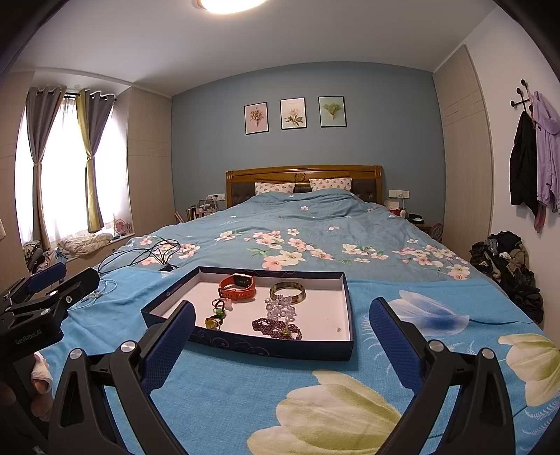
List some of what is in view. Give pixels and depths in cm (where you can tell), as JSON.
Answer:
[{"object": "smartwatch", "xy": [238, 285]}, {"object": "bangle", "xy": [288, 292]}, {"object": "box", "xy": [266, 345], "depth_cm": 22.5}, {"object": "clear bead bracelet", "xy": [280, 310]}, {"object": "purple bead strand", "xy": [277, 327]}, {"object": "rings", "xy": [217, 315]}]

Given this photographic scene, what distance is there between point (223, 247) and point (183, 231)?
2.078 ft

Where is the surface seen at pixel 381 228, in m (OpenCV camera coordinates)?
(0.583, -0.080, 1.156)

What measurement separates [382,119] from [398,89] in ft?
1.661

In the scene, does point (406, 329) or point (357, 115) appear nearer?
point (406, 329)

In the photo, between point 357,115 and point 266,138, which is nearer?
point 357,115

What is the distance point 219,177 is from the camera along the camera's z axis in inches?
101.77

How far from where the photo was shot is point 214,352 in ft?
0.772

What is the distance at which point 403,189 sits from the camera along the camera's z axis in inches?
83.29

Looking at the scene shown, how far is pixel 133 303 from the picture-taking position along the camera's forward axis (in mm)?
329

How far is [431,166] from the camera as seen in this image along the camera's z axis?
1.941m

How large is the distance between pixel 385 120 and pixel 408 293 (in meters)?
2.375

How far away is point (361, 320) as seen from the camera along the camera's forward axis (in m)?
0.286

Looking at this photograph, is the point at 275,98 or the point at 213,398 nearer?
the point at 213,398

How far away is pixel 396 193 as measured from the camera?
2149 mm

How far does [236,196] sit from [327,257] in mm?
1957

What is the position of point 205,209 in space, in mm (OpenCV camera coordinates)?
(-966, -424, 2632)

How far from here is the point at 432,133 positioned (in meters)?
1.817
